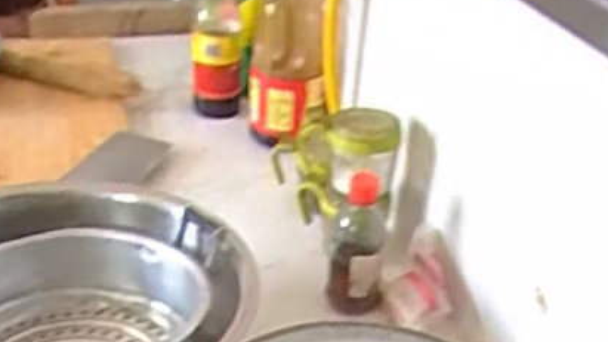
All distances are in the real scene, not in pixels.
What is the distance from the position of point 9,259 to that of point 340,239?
361mm

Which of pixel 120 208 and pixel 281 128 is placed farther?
pixel 281 128

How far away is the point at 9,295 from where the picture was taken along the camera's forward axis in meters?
1.016

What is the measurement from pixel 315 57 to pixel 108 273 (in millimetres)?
562

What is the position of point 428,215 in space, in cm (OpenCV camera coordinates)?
(14.7, 5.3, 113.5)

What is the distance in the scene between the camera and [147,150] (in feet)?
4.733

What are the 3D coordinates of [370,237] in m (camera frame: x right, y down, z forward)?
(0.074, 0.074, 1.058)

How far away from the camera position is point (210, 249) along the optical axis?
1.012 m

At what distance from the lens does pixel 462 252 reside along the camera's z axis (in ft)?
3.433

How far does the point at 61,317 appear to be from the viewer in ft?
3.360

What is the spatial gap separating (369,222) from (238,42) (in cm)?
54.5

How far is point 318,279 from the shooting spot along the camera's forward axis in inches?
45.11

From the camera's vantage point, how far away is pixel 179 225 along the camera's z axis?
103.2 centimetres

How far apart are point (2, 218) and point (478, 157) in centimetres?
52.6

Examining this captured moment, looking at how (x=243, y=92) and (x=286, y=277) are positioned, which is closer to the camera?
(x=286, y=277)

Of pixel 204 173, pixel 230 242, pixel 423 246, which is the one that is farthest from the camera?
pixel 204 173

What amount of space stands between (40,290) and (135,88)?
1.977 feet

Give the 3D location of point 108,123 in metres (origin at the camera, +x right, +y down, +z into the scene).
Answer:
(-0.322, -0.078, 1.579)

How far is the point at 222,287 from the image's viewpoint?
3.291 ft

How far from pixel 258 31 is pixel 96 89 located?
0.327m

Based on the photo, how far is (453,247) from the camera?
1065 millimetres

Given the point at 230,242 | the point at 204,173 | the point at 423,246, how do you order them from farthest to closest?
the point at 204,173
the point at 423,246
the point at 230,242

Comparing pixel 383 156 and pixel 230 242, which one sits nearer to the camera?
pixel 230 242
